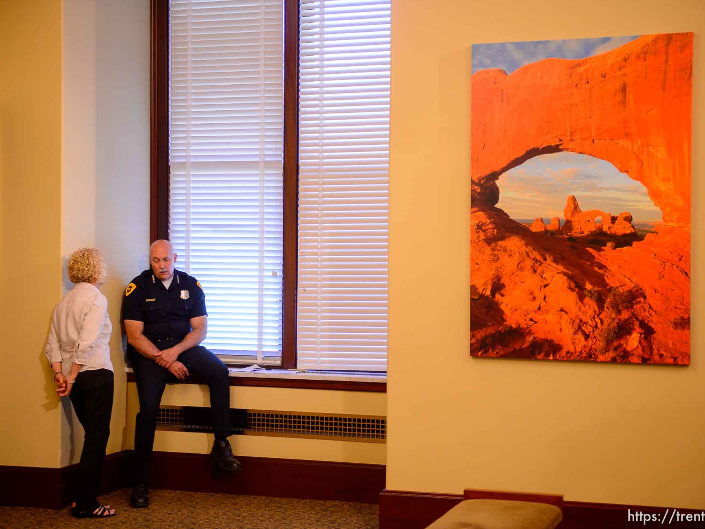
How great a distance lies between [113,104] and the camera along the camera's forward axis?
4.44 meters

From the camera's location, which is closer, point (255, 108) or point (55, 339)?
point (55, 339)

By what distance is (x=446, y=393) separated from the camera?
346 centimetres

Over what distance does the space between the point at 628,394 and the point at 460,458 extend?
3.04 ft

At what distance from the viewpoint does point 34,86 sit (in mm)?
4027

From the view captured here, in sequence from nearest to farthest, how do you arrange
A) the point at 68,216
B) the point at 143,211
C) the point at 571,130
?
the point at 571,130
the point at 68,216
the point at 143,211

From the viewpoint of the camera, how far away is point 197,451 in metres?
4.38

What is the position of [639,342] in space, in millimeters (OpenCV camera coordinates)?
(1453, 392, 3234)

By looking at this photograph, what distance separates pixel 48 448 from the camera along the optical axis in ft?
12.8

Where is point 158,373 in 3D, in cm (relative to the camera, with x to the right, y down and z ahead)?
(-126, 71, 418)

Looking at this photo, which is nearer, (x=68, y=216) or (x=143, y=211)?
(x=68, y=216)

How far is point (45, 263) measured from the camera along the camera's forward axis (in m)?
3.97

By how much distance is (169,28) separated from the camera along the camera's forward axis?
4.82 m

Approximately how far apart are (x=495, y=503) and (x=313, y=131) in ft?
9.57

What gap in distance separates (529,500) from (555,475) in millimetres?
677

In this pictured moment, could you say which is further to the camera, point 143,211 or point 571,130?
point 143,211

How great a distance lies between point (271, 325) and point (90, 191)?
1.53 metres

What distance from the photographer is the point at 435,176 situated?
352cm

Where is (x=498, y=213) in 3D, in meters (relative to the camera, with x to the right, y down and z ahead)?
(0.77, -0.27, 3.40)

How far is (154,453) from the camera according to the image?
444cm

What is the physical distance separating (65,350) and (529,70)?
3.04 metres

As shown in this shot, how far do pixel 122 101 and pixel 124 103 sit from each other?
3 cm

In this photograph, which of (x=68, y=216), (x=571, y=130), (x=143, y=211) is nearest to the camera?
(x=571, y=130)
